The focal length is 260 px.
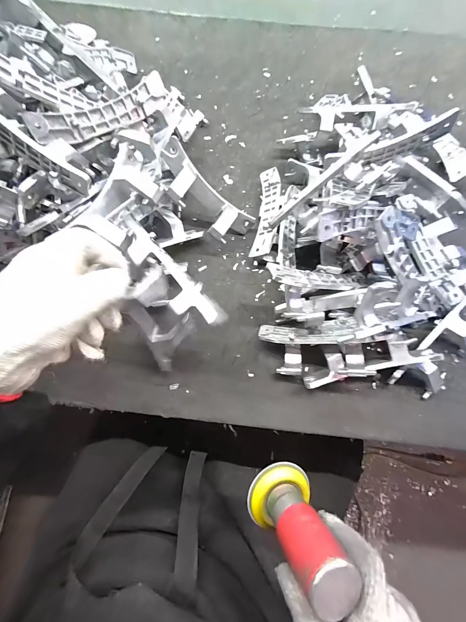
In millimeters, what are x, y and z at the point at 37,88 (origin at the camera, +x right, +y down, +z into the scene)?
(-208, -235, 275)

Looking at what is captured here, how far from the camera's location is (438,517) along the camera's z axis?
3.885ft

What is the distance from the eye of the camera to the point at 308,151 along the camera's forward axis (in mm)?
436

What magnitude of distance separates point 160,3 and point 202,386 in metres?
0.880

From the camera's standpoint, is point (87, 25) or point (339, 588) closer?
point (339, 588)

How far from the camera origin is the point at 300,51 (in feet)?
1.739

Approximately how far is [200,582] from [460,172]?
26.83 inches

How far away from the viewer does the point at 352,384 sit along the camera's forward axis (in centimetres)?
33.4

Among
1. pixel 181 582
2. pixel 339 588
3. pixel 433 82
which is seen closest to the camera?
pixel 339 588

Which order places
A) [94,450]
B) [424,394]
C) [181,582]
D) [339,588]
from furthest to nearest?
[94,450] → [424,394] → [181,582] → [339,588]

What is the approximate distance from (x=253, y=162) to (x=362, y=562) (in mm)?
514

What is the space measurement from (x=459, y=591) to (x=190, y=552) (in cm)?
159.6

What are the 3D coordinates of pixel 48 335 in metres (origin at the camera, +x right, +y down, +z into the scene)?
(-0.127, 0.017, 0.178)

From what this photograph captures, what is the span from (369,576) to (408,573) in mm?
1646

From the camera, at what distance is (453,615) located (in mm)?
1100

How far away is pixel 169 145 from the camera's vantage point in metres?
0.327

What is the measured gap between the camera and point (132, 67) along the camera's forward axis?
1.607 ft

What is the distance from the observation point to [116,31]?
535 millimetres

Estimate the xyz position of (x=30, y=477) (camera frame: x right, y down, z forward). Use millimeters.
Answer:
(-689, 566, 883)

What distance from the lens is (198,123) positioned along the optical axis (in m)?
0.456

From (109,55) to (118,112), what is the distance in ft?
0.984

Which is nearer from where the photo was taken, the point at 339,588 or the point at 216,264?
the point at 339,588

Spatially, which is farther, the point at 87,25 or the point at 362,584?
the point at 87,25
